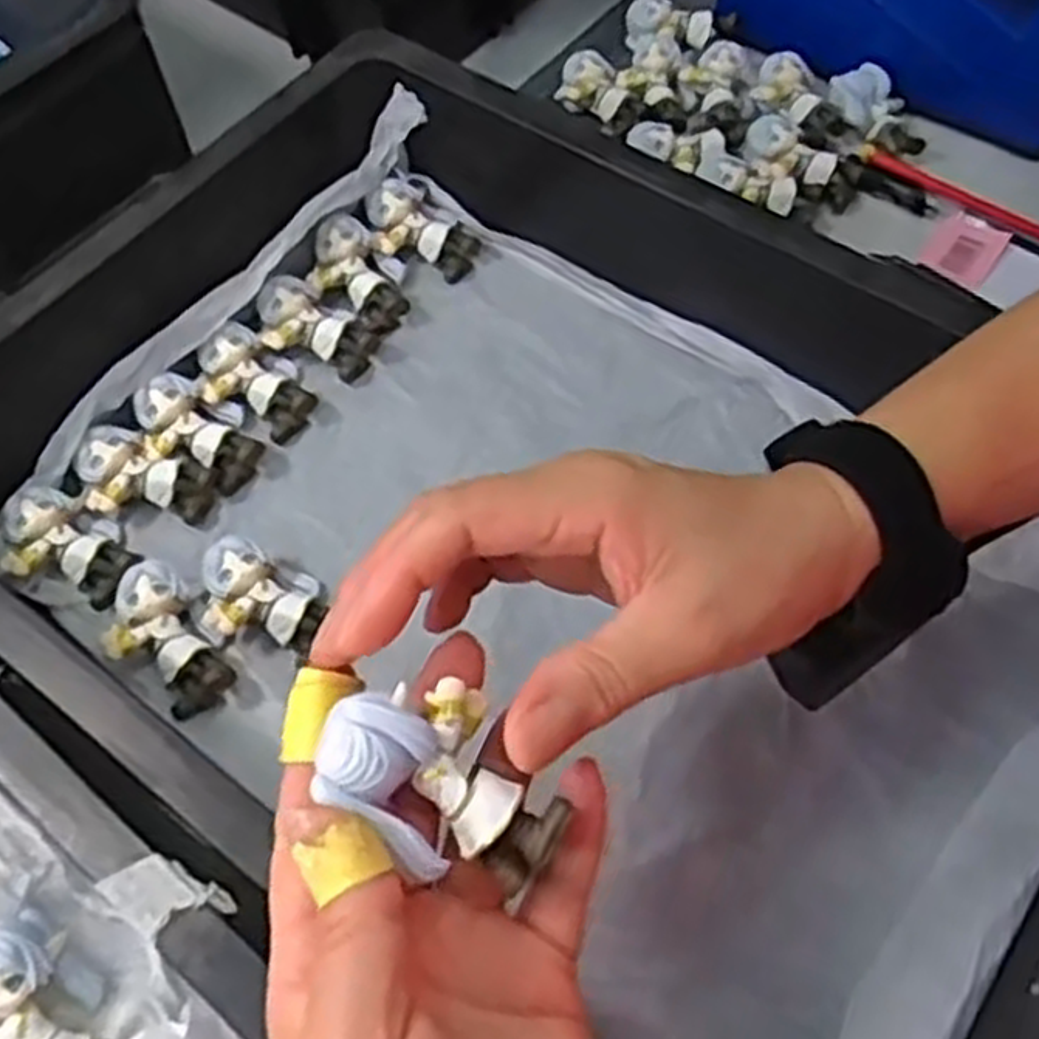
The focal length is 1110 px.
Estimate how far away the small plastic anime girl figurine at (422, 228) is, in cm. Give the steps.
Opposite edges: (375, 189), (463, 279)
Actual span ≈ 6.2 cm
Apparent span = sqrt((463 - 375)^2 + (279 - 189)^2) = 126 px
Distance = focal length * actual span / apparent span = 1110 * 6.2 / 126 = 54.6 cm
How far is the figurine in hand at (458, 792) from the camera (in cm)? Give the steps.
Opposite edges: (338, 698), (546, 876)
Actual span ≈ 6.8 cm
Apparent span = sqrt((546 - 338)^2 + (876 - 698)^2) = 274 px
Distance = focal length * actual span / apparent span = 1110 * 6.8 / 274 = 27.5 cm
